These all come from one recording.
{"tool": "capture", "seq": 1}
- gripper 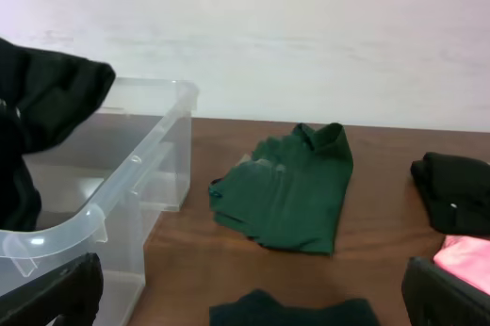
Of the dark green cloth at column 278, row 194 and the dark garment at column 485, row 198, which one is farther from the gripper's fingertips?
The dark garment.
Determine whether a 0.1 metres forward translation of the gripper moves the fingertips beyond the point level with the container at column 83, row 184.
No.
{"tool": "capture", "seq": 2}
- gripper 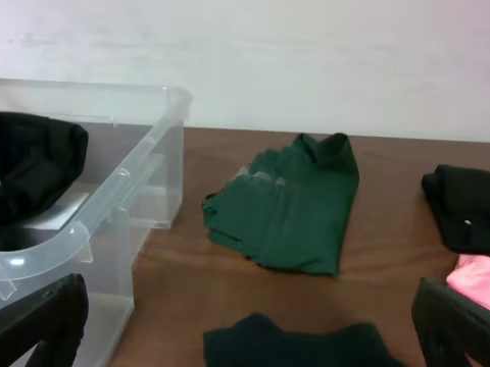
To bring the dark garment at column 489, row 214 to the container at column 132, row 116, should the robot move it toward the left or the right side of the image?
Left.
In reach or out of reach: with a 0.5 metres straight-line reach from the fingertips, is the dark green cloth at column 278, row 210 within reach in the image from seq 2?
Yes.
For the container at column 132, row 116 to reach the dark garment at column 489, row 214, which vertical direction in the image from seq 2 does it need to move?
Down.
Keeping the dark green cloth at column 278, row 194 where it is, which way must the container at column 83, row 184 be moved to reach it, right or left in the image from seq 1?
Right.
